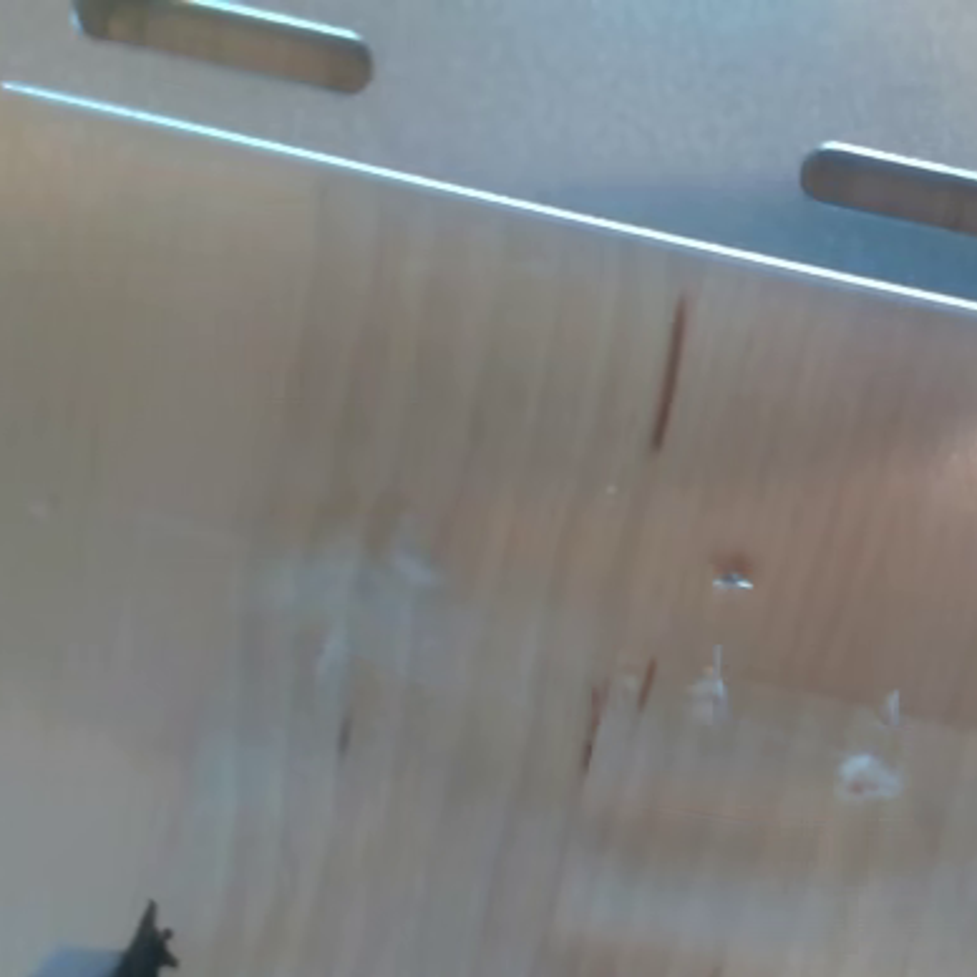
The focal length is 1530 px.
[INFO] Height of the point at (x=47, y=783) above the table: 0.0 in
